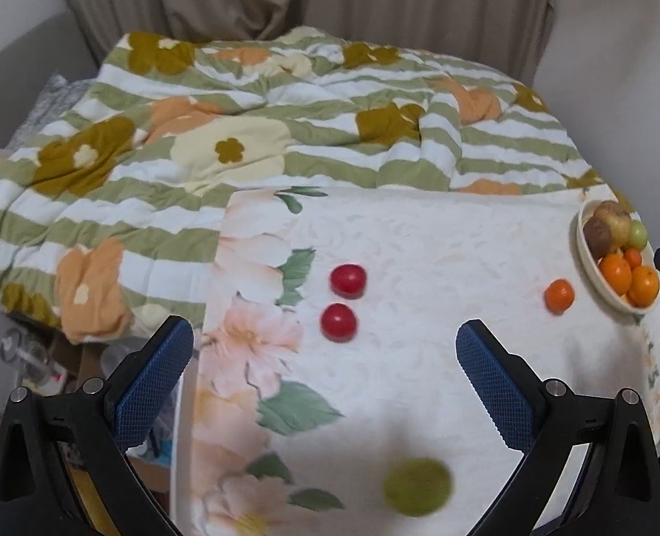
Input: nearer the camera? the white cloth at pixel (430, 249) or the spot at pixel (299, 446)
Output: It's the spot at pixel (299, 446).
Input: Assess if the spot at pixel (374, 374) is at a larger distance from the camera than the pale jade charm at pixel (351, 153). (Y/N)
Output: I can't spot any pale jade charm.
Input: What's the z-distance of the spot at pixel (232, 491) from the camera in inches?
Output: Roughly 8.1 inches from the viewpoint.
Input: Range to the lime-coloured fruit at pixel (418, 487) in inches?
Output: The camera is 7.2 inches from the lime-coloured fruit at pixel (418, 487).
